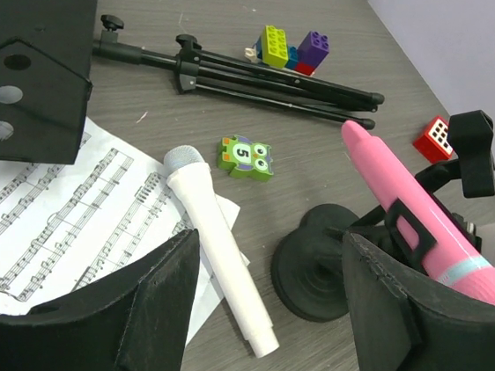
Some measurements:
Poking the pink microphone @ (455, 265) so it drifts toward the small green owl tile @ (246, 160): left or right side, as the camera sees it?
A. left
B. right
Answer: B.
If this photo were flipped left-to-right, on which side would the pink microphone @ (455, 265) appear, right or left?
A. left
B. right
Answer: A.
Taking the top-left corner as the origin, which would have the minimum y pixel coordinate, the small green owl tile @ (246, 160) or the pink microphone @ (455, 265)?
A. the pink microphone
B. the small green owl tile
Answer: B.
